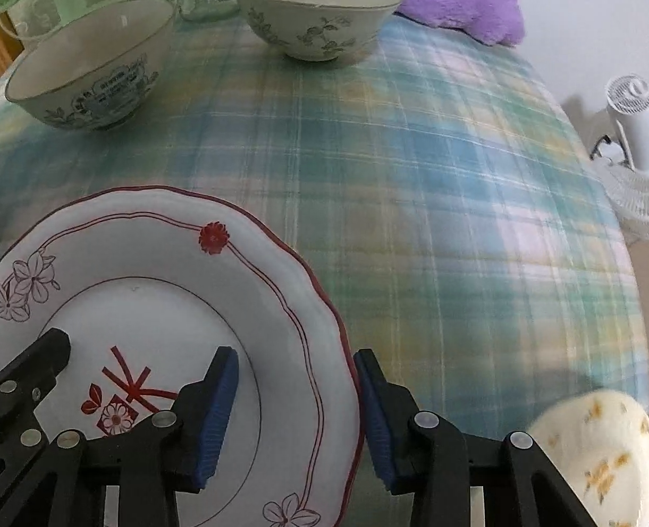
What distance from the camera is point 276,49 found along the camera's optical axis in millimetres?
234

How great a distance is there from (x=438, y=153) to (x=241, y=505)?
222 mm

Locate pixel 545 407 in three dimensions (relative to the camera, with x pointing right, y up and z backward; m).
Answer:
(0.128, -0.079, -0.142)

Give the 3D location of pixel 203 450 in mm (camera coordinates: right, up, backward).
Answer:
(-27, -44, -63)

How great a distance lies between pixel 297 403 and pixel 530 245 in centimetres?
17.5

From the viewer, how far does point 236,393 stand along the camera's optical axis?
0.371ft

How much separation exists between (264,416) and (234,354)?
0.082 ft

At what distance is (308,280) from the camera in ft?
0.37

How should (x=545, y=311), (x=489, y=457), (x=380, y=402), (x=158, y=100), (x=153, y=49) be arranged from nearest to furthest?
1. (x=489, y=457)
2. (x=380, y=402)
3. (x=153, y=49)
4. (x=545, y=311)
5. (x=158, y=100)

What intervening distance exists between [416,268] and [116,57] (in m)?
0.19

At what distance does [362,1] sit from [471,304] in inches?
9.49

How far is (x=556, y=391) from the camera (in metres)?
0.15

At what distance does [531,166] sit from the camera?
21.5 cm

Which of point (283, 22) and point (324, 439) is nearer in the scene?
point (324, 439)

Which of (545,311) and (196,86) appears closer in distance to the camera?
(545,311)

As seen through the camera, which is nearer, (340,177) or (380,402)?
(380,402)

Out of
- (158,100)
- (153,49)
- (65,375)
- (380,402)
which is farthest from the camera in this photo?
(158,100)

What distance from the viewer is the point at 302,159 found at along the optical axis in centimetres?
18.4

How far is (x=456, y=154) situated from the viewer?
20.4 centimetres

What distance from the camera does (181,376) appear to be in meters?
0.11

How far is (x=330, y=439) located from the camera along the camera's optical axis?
93 millimetres

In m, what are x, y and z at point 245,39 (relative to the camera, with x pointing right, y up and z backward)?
(-0.066, 0.204, -0.239)

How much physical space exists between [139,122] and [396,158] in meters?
0.17
